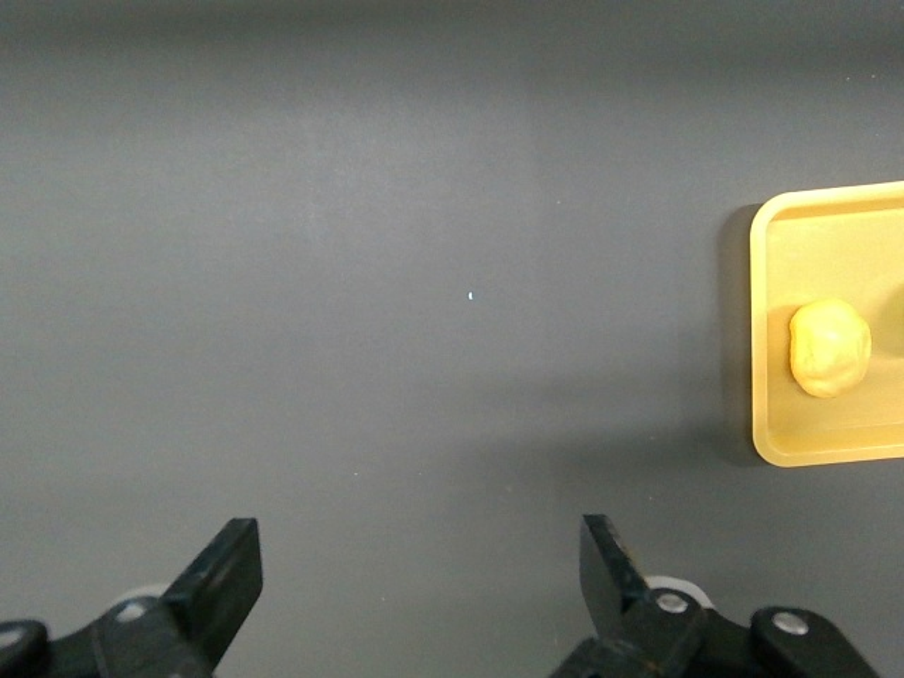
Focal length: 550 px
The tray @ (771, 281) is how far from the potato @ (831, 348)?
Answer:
Around 8.1 centimeters.
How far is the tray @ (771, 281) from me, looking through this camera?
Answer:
Around 53.3 centimeters.
